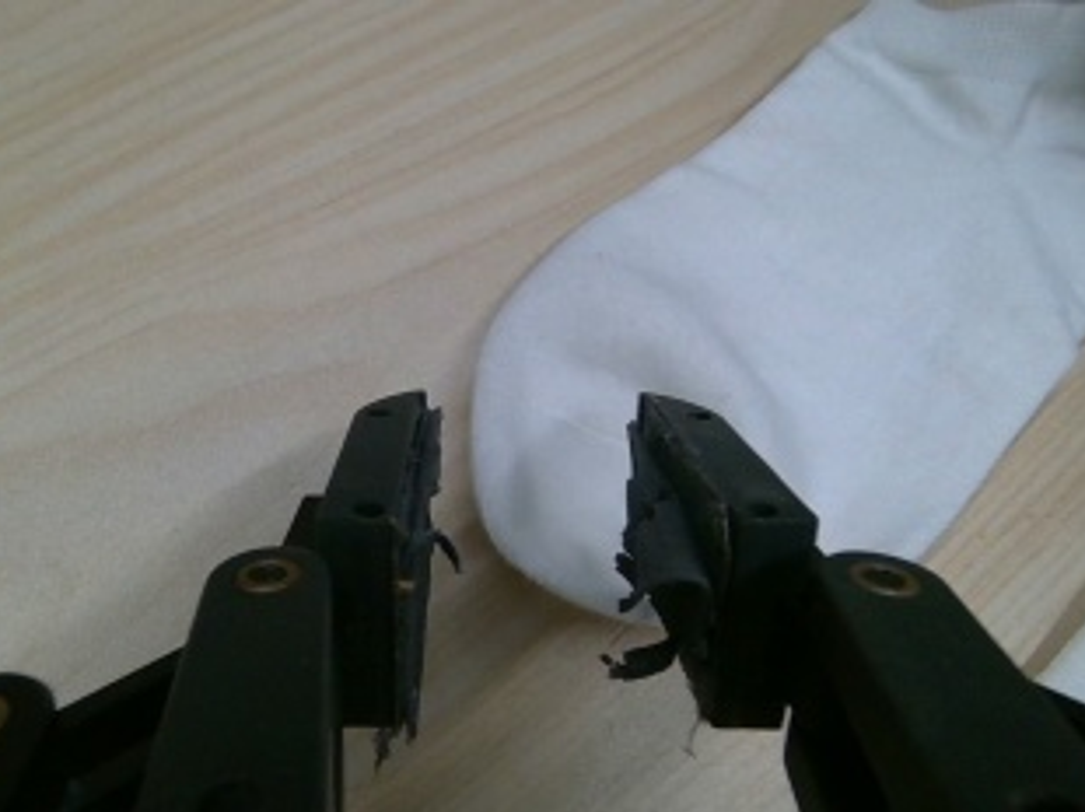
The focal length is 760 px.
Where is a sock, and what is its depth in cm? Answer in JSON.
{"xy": [852, 285], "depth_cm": 15.2}
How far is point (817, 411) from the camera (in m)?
0.140
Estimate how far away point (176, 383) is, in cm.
12.7
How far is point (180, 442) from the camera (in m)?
0.123
